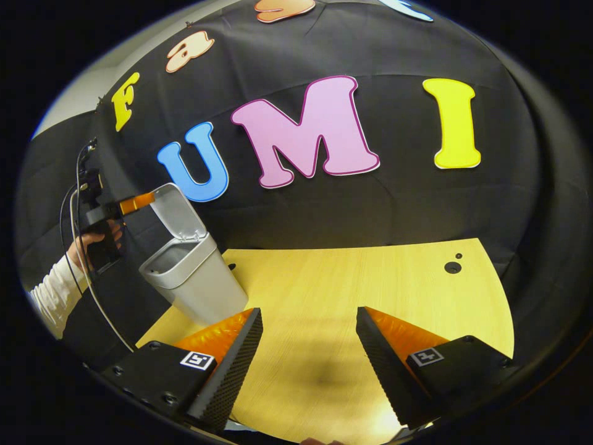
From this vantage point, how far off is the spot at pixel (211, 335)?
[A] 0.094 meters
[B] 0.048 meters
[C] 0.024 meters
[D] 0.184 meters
[A] 0.094 meters
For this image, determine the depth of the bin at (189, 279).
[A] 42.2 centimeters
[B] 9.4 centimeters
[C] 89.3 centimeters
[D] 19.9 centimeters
[A] 42.2 centimeters
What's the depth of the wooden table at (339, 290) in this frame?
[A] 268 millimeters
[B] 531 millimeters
[B] 531 millimeters
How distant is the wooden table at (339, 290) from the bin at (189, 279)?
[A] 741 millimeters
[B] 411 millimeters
[B] 411 millimeters
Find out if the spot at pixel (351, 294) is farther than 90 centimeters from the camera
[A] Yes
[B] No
[B] No
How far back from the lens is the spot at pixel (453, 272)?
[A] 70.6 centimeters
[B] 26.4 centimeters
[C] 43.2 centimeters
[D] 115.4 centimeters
[C] 43.2 centimeters
